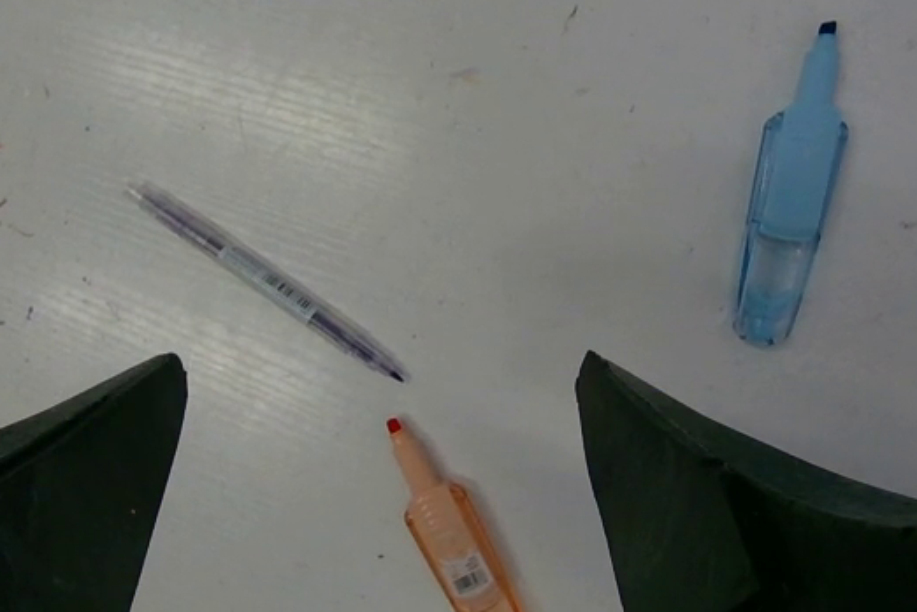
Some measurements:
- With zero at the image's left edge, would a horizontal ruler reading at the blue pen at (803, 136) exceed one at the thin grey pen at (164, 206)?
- yes
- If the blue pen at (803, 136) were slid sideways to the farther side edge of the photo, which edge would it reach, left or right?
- left
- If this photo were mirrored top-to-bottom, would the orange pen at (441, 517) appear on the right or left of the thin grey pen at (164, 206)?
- right
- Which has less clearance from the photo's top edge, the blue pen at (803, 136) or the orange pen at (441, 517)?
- the blue pen
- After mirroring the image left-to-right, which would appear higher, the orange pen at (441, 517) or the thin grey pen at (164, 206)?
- the thin grey pen
